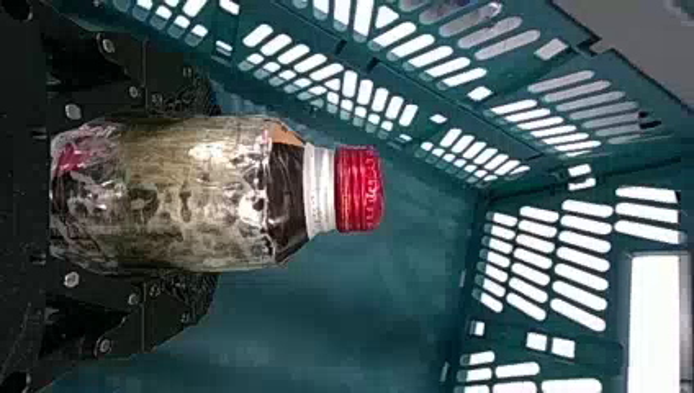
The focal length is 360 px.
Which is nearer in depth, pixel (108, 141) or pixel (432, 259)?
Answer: pixel (108, 141)
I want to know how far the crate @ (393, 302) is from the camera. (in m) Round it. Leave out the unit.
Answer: 0.34
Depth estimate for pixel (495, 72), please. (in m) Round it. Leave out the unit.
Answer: 0.22
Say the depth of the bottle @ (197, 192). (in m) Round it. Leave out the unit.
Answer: 0.13
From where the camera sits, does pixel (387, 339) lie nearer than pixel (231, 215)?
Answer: no
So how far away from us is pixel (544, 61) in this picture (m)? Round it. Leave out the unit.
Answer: 0.20
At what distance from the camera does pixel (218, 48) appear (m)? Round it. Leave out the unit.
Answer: 0.28
